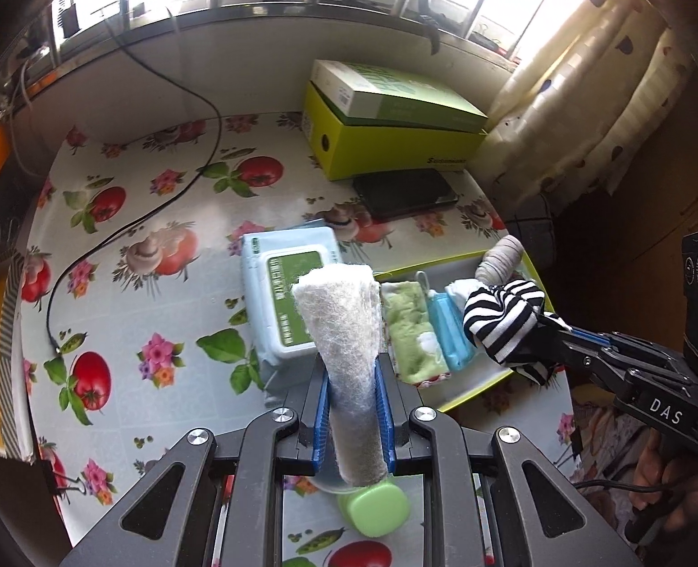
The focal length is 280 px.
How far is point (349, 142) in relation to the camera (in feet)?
1.047

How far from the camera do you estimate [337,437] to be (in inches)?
4.15

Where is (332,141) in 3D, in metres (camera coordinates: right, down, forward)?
(-0.022, -0.184, 0.325)

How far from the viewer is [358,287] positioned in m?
0.114

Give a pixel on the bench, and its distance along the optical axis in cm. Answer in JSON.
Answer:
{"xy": [139, 277], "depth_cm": 25.6}

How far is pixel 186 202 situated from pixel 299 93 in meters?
0.266

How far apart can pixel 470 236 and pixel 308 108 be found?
1.038 feet

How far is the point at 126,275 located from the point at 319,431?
1.038ft

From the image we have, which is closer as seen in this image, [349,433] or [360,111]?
[349,433]

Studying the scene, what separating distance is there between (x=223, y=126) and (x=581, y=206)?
1055 mm

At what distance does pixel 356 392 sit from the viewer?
0.331 feet

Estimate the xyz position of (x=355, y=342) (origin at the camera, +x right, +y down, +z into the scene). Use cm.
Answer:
(0.2, 2.2, 10.3)

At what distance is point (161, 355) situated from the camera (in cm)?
23.0

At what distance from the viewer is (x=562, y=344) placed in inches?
4.69

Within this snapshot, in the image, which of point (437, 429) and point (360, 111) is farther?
point (360, 111)

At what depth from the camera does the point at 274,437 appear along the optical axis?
0.067 m

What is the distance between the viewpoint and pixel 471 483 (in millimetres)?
48

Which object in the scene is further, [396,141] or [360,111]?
[396,141]

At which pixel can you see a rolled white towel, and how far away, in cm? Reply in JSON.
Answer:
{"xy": [347, 331], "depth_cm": 10.3}
